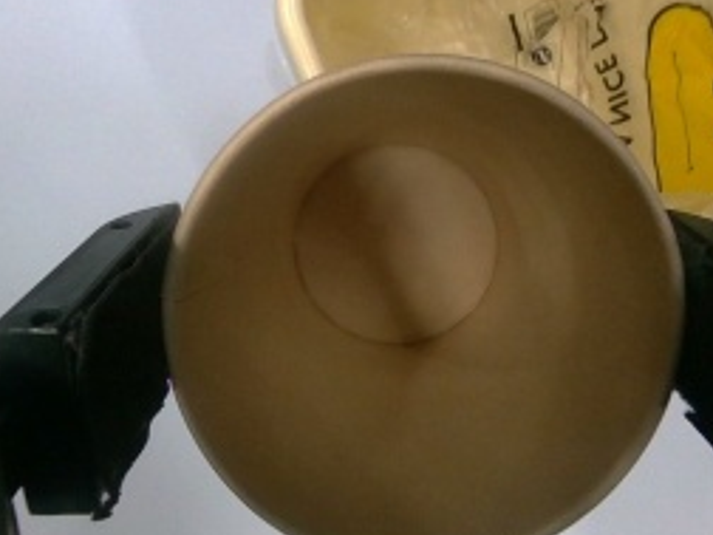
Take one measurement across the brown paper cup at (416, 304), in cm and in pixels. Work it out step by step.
Actual span ≈ 6.9 cm
Opposite edges: (165, 304), (680, 304)
Span in pixels = 680 - 165 = 515 px
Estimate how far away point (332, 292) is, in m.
0.159
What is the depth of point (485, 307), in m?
0.151
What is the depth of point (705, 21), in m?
0.235
